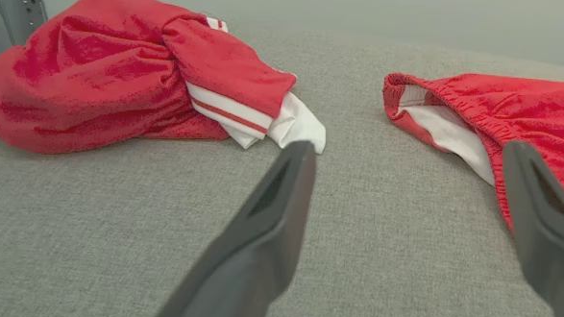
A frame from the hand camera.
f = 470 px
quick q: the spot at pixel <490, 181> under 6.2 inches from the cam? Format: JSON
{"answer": false}
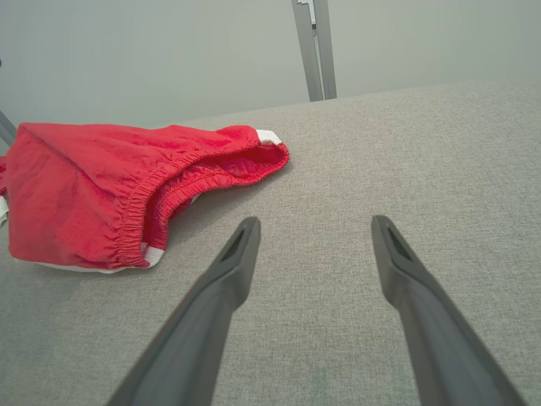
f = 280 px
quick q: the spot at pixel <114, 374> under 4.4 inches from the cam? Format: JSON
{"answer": false}
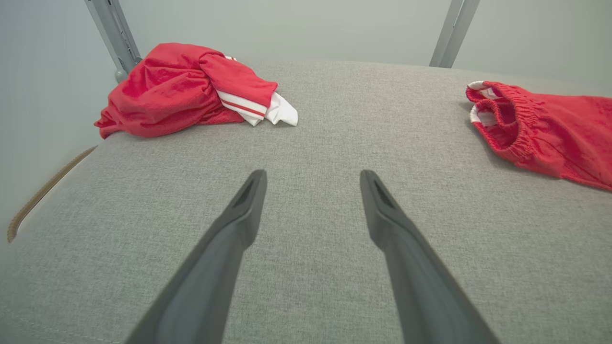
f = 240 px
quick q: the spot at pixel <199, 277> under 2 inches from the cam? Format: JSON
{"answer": false}
